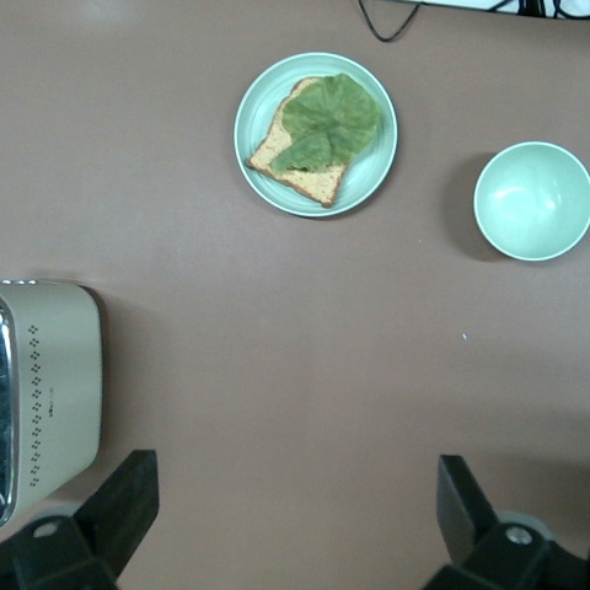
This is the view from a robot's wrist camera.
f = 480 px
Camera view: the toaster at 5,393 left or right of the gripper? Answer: left
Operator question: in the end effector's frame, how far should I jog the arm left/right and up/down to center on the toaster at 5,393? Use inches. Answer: left by 11.9 and down by 2.1
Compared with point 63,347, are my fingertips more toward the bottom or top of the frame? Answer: bottom
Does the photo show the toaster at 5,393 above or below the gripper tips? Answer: above
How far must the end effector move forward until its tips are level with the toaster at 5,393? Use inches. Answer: 11.3
